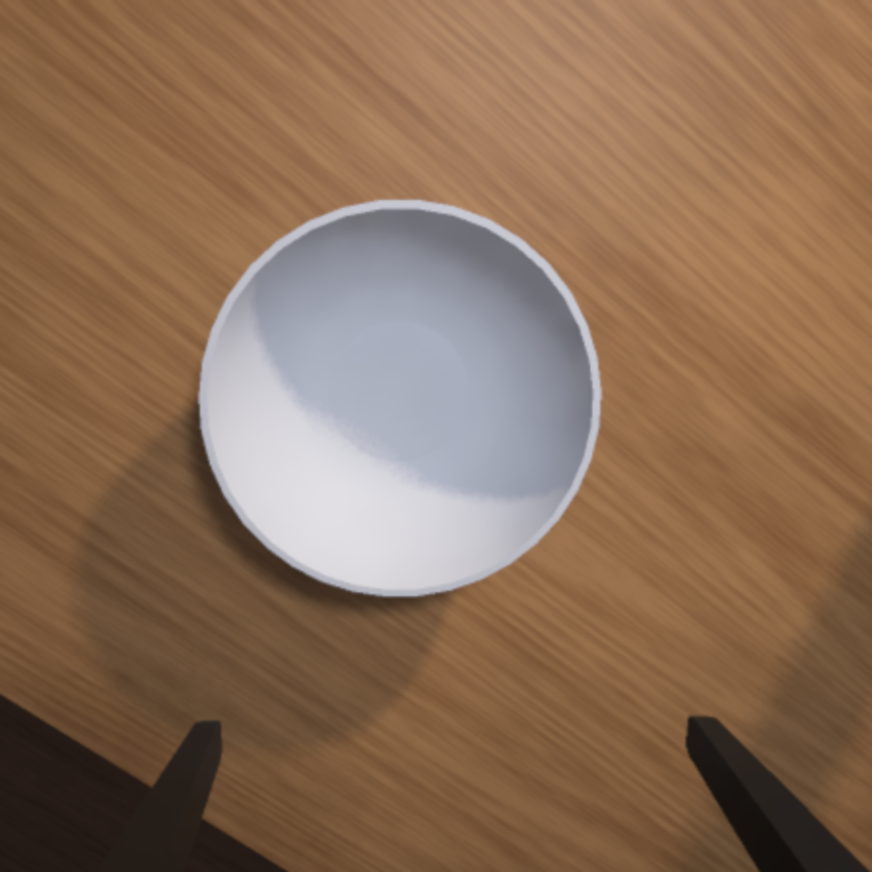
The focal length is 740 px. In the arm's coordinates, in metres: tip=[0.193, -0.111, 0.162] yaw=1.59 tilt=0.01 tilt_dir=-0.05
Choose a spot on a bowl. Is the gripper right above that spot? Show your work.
Bowl: pixel (399, 397)
Where the gripper would land: (406, 409)
Gap right in the picture ≈ -0.004 m
Gap up in the picture ≈ 0.005 m
Picture right, in the arm's axes = (cos(yaw), sin(yaw)) = (cos(1.59), sin(1.59)) = (-0.019, 1.000)
Picture up, in the arm's axes = (-sin(yaw), cos(yaw)) = (-1.000, -0.019)
Move = gap right × picture right + gap up × picture up = -0.004 × (-0.019, 1.000) + 0.005 × (-1.000, -0.019) = (-0.005, -0.004) m
Goal = tip + move = (0.193, -0.111) + (-0.005, -0.004) = (0.188, -0.115) m
Distance to move = √((-0.005)² + (-0.004)²) = 0.006 m
Lined up (within 0.02 m)? 0.006 < 0.02, so yes
